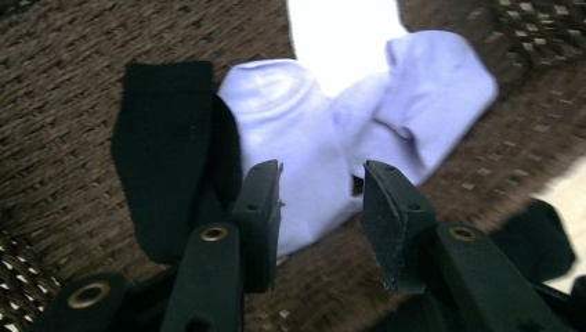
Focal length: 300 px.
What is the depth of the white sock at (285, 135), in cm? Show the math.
True size ≈ 12.9 cm
Endpoints: (261, 61), (319, 237)
Size in the image = √((319 − 261)² + (237 − 61)²) = 185 px
Distance = focal length × true size ÷ size in the image = 300 × 12.9 ÷ 185 = 20.9 cm
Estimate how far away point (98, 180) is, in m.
0.210
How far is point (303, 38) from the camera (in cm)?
21.4
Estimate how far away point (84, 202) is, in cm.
20.9
